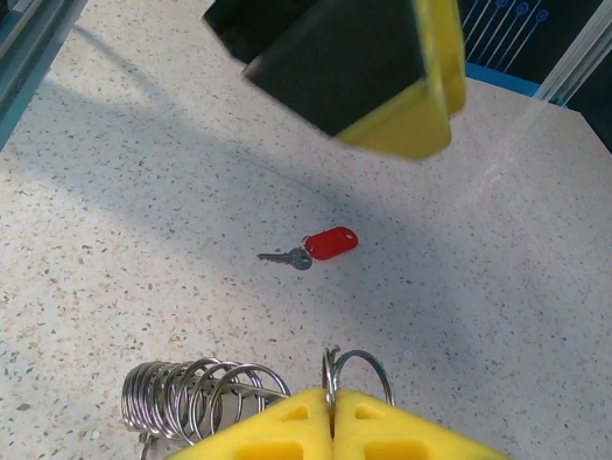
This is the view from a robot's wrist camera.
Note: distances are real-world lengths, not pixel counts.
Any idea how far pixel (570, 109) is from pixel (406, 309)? About 616 mm.
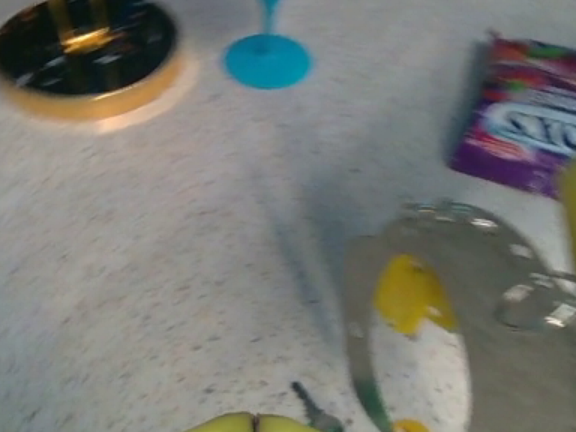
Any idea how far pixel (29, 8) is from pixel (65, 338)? About 318 mm.
